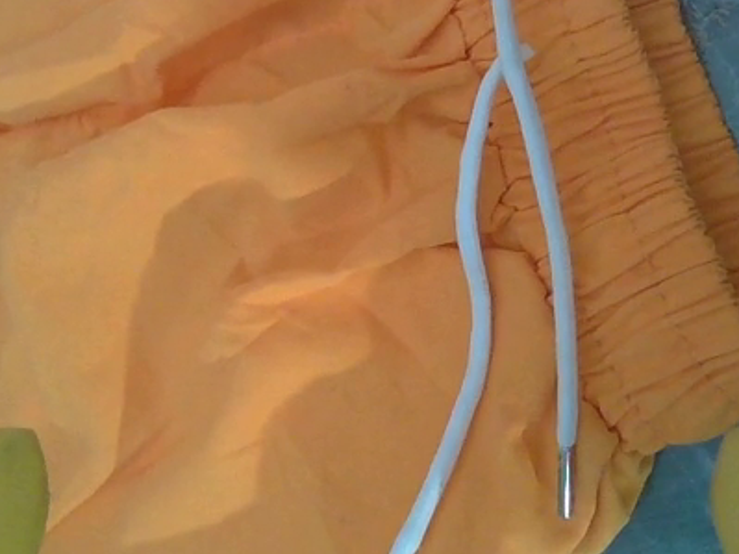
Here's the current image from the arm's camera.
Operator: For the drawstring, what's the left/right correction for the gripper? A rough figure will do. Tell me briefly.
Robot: Looks like 3 cm to the right.
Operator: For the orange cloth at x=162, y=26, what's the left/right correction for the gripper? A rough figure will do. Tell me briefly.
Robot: Looks like 7 cm to the left.
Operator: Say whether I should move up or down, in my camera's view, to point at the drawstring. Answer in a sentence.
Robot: Go up to aim at the drawstring.
